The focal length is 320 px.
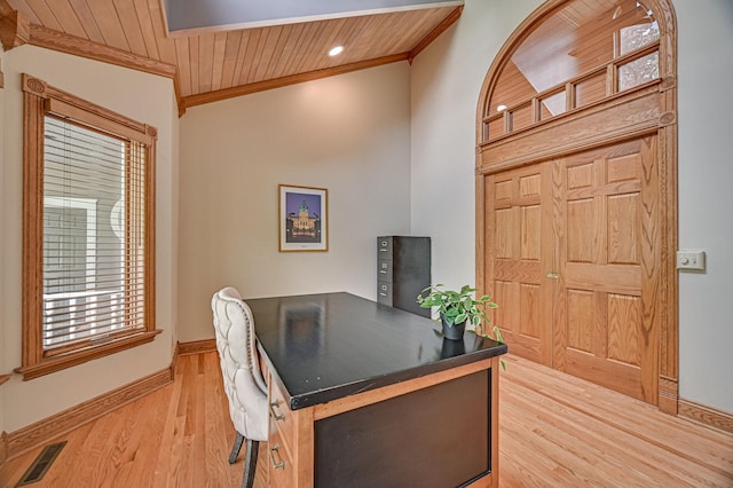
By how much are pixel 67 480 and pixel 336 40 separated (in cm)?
389

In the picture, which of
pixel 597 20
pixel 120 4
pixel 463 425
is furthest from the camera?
pixel 597 20

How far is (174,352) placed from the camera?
2912 mm

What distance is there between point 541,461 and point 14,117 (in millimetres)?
3383

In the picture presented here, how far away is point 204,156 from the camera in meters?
3.45

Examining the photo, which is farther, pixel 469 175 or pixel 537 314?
pixel 469 175

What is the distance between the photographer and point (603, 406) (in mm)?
2273

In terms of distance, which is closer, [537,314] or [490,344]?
[490,344]

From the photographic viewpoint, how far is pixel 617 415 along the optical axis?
7.04 ft

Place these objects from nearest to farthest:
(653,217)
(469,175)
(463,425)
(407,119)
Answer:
(463,425), (653,217), (469,175), (407,119)

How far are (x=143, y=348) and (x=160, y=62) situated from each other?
7.26ft

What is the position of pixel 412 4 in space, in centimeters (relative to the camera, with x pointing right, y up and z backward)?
(48, 248, -332)

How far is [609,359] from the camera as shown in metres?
2.54

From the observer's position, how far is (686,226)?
209 centimetres

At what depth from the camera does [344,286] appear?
4277 millimetres

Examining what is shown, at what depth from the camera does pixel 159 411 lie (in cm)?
220

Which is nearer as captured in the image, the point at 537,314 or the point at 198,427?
the point at 198,427

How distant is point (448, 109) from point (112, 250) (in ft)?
12.4

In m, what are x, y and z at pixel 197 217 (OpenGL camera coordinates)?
(-1.80, 0.29, -3.42)

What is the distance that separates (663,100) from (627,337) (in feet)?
5.60

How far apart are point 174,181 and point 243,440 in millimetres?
2301

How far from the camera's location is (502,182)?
3426 millimetres

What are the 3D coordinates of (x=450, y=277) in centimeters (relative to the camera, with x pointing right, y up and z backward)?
(106, -42, -404)
